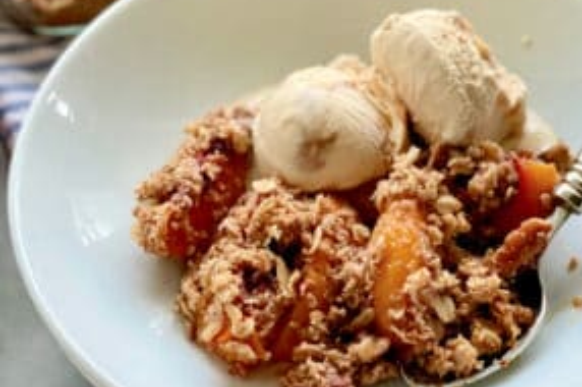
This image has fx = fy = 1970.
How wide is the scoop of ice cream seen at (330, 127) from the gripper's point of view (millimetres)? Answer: roughly 47 mm
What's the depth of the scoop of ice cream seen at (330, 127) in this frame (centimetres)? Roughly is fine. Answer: roughly 59 cm
